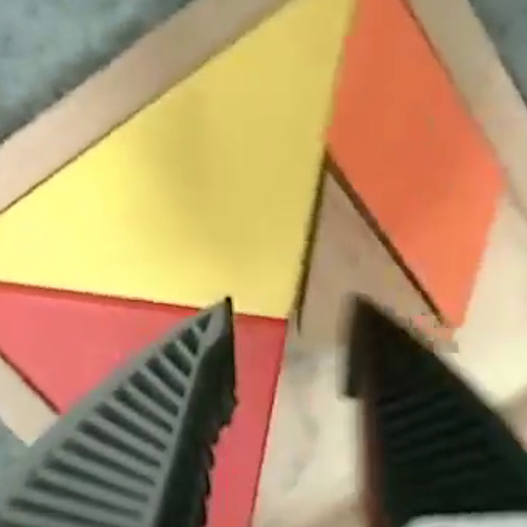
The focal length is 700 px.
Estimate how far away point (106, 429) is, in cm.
9.3
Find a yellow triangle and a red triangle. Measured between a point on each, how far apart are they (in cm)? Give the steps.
Yellow triangle: pixel (187, 210), depth ~ 12.8 cm
Red triangle: pixel (62, 338), depth ~ 13.6 cm
Difference across the image ~ 3.5 cm
Depth difference = 13.6 - 12.8 = 0.8 cm
Straight-line distance = sqrt(difference across the image**2 + depth difference**2) = sqrt(3.5**2 + 0.8**2) = 3.6 cm
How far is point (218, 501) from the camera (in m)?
0.151
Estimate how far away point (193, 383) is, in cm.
10.4
